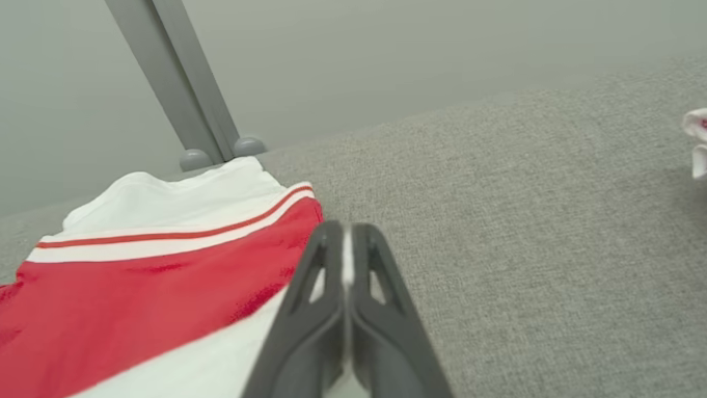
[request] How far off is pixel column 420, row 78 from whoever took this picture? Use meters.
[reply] 0.611
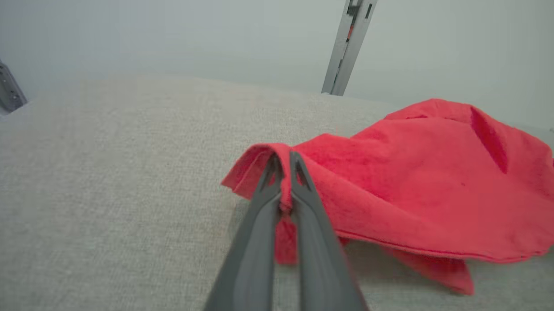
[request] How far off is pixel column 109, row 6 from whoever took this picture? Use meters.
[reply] 0.516
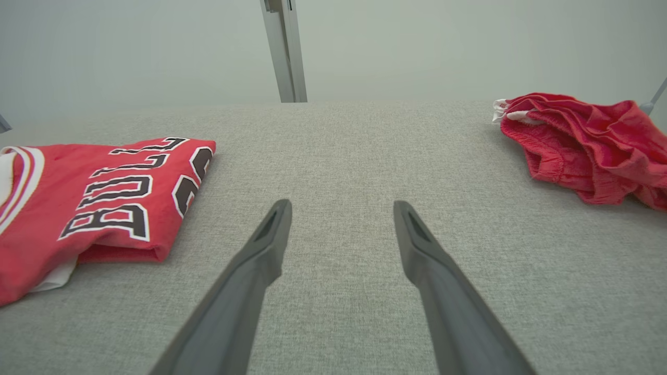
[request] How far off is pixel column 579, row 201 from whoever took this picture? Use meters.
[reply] 0.210
